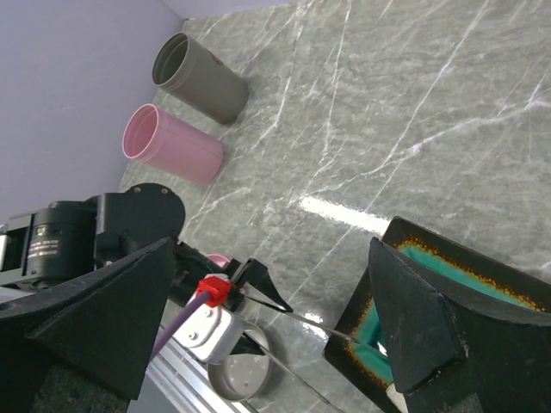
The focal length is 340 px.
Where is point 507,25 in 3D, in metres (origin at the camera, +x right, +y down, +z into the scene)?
(0.290, -0.231, 0.430)

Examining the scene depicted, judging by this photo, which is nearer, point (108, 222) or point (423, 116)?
point (108, 222)

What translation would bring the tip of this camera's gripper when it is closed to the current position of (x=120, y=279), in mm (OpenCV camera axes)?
(-43, 4, -49)

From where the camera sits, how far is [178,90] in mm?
605

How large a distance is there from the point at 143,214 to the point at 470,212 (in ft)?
1.183

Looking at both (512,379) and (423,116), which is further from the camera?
(423,116)

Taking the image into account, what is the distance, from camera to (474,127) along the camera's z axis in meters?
0.422

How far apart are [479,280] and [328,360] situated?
20.6 centimetres

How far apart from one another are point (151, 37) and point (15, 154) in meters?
0.448

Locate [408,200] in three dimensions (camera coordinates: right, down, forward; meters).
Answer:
(0.168, -0.005, 0.447)

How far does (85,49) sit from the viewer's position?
2.638 feet

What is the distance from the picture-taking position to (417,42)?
49.9cm

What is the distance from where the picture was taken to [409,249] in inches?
16.36

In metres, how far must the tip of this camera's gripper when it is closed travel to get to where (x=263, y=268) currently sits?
0.191

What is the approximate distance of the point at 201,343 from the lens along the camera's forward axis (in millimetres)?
253

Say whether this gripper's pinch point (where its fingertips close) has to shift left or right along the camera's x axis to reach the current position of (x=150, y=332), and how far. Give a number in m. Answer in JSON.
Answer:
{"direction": "left", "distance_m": 0.043}

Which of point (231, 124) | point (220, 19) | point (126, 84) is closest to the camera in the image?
point (231, 124)

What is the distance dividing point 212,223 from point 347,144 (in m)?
0.300

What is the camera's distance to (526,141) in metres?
0.386

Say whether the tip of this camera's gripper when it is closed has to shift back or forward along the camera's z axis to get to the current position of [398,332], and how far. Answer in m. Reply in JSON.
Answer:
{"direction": "back", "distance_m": 0.039}

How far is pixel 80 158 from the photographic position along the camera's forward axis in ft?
2.786

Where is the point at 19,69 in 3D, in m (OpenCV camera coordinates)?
(-0.566, -0.292, 0.722)

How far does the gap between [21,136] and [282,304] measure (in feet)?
2.417

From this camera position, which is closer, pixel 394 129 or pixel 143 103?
pixel 394 129

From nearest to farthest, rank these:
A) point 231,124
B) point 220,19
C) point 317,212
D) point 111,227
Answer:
point 111,227 → point 317,212 → point 231,124 → point 220,19

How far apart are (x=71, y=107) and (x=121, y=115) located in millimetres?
121

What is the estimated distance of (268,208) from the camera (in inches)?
23.00
